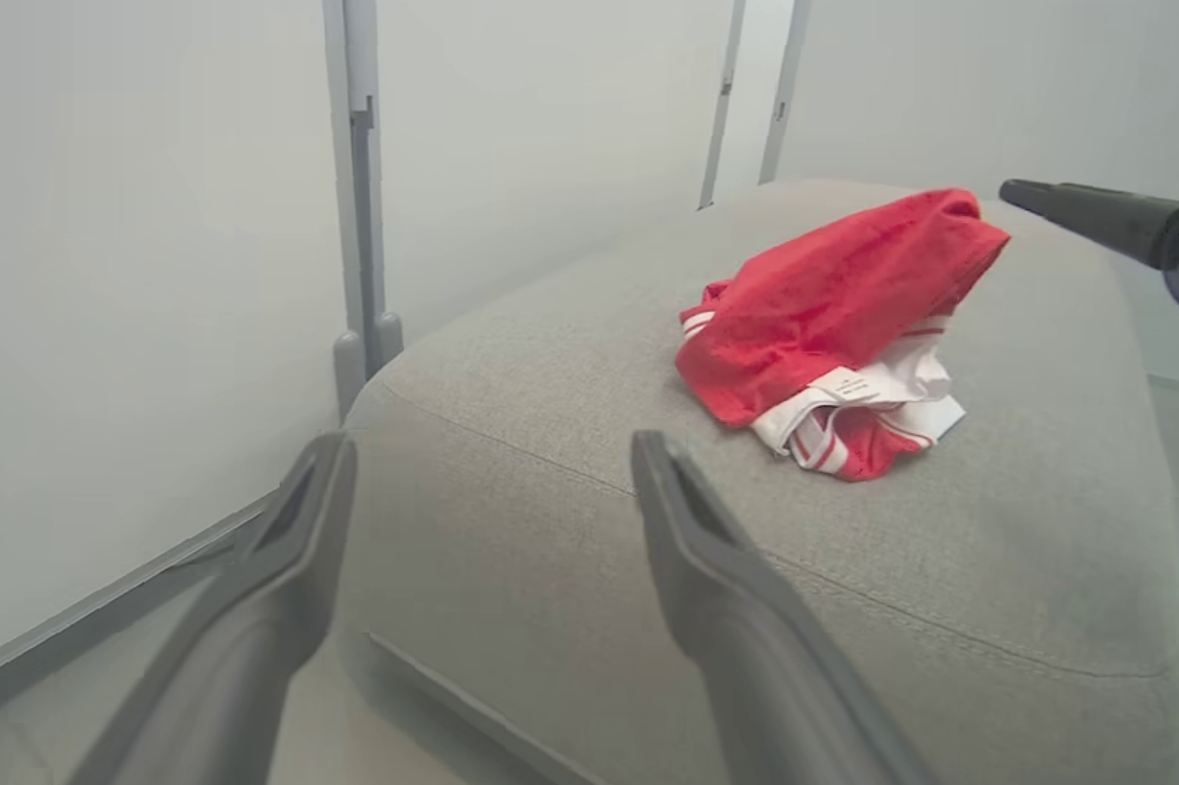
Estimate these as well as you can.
Operator: Work out the camera-relative left/right, up/down and forward/back move that takes the red garment @ (828,292) to the spot where the grey seat @ (986,568) is. Report lengths in centimeters. Count right and up and forward as positive.
Robot: (4.3, -15.0, -8.1)
Operator: Is the red garment @ (828,292) too wide for the fingers, given they open to 4 centimetres? Write 1 for yes and 0 for no.
Robot: 1
